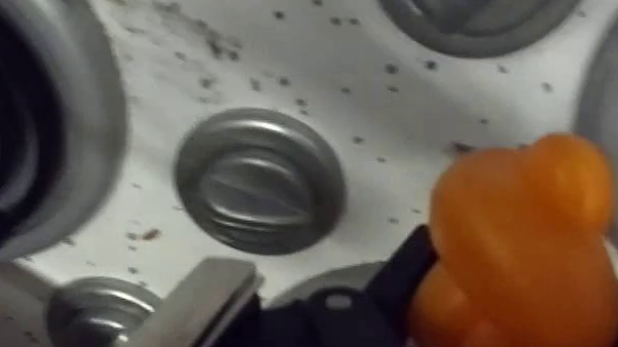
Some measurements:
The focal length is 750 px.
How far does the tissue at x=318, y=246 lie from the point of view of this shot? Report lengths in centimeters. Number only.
not visible
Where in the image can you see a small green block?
not found
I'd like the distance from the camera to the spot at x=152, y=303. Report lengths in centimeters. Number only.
27.0
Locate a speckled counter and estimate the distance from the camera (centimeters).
x=326, y=69, 21.0 cm
